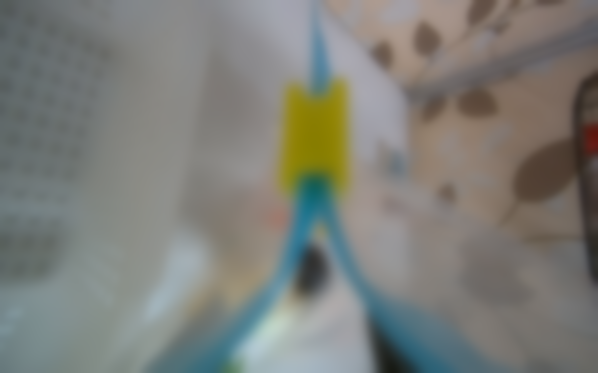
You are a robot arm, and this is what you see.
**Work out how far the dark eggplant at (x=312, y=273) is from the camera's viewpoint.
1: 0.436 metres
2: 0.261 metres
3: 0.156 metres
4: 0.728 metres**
2

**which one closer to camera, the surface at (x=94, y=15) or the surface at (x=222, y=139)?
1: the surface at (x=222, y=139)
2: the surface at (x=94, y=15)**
2

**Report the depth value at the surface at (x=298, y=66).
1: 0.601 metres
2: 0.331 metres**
2

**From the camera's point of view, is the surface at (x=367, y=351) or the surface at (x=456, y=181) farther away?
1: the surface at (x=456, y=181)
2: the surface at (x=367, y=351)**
1

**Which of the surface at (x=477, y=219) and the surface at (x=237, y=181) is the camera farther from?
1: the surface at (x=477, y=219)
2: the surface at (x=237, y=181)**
1

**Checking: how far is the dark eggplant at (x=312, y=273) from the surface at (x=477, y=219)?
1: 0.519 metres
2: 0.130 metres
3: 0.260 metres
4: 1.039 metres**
1

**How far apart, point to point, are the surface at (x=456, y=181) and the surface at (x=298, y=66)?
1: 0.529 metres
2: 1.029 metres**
1

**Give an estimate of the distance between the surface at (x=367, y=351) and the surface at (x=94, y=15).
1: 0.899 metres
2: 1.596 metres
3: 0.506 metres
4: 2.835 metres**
3

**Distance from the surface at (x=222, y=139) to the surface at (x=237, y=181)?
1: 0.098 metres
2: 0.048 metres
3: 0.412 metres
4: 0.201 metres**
2

